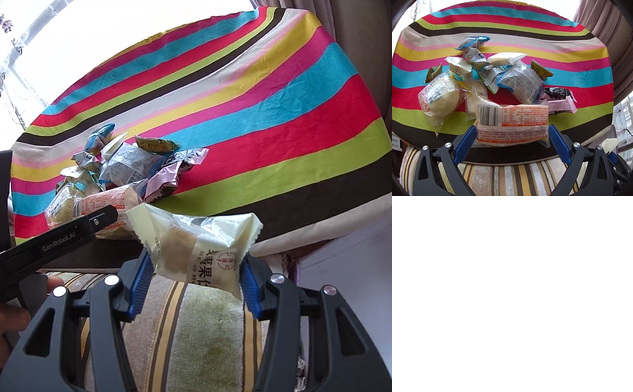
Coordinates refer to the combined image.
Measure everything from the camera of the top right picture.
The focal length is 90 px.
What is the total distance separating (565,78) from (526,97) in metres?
0.171

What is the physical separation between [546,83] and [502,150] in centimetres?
17.7

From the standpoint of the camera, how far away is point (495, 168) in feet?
0.391

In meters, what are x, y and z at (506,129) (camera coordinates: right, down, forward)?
(-0.007, 0.033, 0.103)

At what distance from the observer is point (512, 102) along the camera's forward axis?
177 millimetres

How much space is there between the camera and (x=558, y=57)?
288 millimetres

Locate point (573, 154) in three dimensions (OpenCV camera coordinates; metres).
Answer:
(0.052, 0.047, 0.056)

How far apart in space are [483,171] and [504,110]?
11.0cm

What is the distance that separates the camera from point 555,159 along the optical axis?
13.7 cm

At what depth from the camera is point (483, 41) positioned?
0.228 meters

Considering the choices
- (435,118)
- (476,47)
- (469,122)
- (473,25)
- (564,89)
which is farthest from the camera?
(473,25)

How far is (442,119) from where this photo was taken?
0.389 feet

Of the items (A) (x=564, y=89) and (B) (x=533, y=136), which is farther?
(A) (x=564, y=89)

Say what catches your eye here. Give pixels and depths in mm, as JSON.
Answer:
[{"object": "long orange packet", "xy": [512, 120], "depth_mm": 105}, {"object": "striped worktop", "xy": [512, 25], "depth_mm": 319}]

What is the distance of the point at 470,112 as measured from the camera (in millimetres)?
141

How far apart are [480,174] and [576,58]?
0.440 m

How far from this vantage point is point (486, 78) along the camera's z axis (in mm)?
168

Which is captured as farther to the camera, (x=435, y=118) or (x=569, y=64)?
(x=569, y=64)
